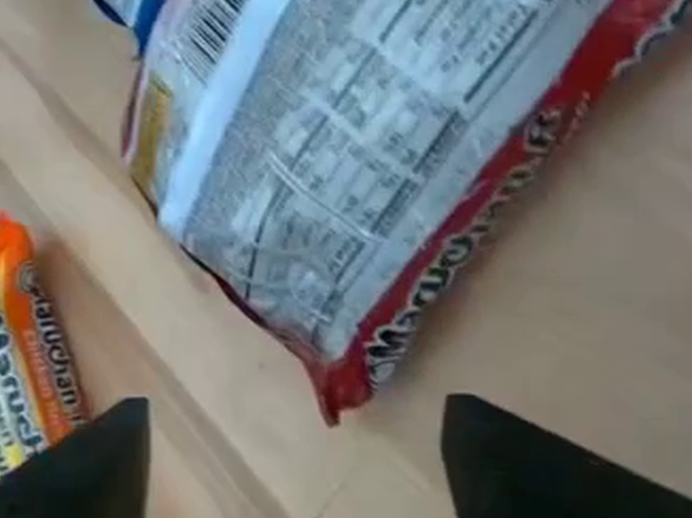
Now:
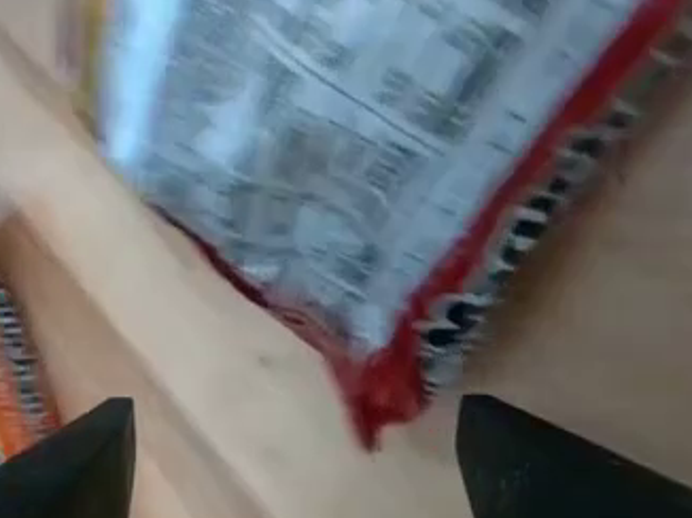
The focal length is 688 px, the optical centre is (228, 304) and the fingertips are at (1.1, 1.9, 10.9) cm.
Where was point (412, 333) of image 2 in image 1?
[361, 348]
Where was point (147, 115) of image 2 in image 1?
[193, 198]
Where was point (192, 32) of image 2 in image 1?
[226, 152]
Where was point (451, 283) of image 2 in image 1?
[383, 318]
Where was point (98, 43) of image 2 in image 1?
[158, 143]
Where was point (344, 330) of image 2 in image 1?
[317, 344]
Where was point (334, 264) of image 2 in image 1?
[312, 301]
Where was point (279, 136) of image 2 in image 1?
[279, 224]
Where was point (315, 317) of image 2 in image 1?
[298, 335]
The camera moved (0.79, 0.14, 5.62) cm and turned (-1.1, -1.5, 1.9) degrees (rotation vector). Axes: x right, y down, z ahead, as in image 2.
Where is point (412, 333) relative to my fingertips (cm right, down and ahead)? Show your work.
In image 1: (361, 348)
Lens distortion: small
With the camera's turn undone = (361, 348) rotated by (1.1, 1.5, -1.9) degrees = (381, 330)
Shift in x = 381 - 412 = -31 px
Pixels from centre = 381 - 228 = 153 px
Depth = (focal length * move right - pixels from centre * move ahead) / shift = (688 * 0.79 - 153 * 5.62) / (-31) = (543.52 - 859.86) / (-31) = -316.34 / (-31) = 10.2 cm
Right of the camera = (x - centre x) * depth / focal length = (412 - 228) * 10.2 / 688 = 2.7 cm
Down from the camera = (y - centre y) * depth / focal length = (333 - 304) * 10.2 / 688 = 0.4 cm
Offset = (right, down, depth) - fingertips = (2.7, 0.4, 10.2) - (1.1, 1.9, 10.9) = (1.6, -1.5, -0.7) cm
Would closing now pinch that exact spot? maybe
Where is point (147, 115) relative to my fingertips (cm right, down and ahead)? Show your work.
In image 1: (193, 198)
Lens distortion: small
With the camera's turn undone = (193, 198) rotated by (1.1, 1.5, -1.9) degrees = (207, 185)
Shift in y = 185 - 115 = 70 px
Pixels from centre = 185 - 304 = -119 px
Depth = (focal length * move down - pixels from centre * move ahead) / shift = (688 * 0.14 - (-119) * 5.62) / 70 = (96.32 - (-668.78)) / 70 = 765.1 / 70 = 10.9 cm
Right of the camera = (x - centre x) * depth / focal length = (147 - 228) * 10.9 / 688 = -1.3 cm
Down from the camera = (y - centre y) * depth / focal length = (115 - 304) * 10.9 / 688 = -3.0 cm
Offset = (right, down, depth) - fingertips = (-1.3, -3.0, 10.9) - (1.1, 1.9, 10.9) = (-2.4, -4.9, 0.0) cm
Would closing now pinch that exact spot? no
